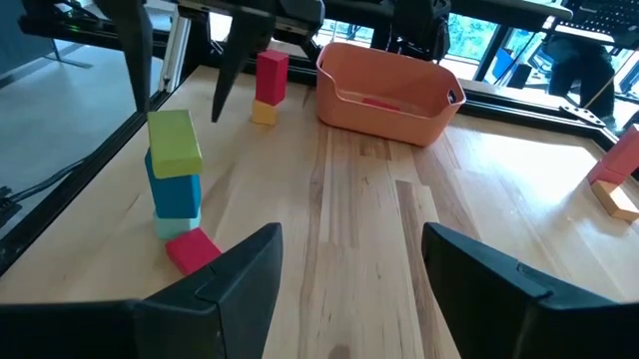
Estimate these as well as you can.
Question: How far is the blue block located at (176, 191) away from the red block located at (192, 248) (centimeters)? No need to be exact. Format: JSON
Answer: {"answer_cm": 5}

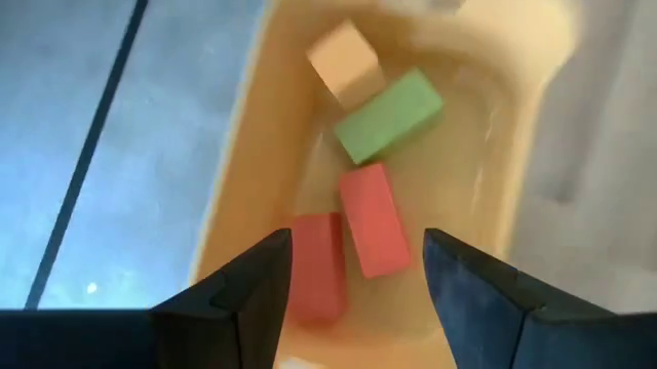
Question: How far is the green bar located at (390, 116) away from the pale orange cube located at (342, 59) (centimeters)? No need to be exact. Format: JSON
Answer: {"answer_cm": 4}

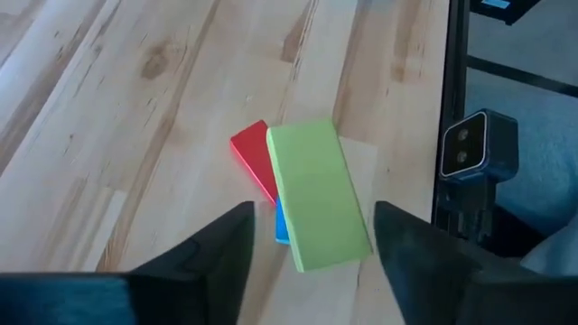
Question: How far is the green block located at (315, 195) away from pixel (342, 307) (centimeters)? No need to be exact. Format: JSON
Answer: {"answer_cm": 13}

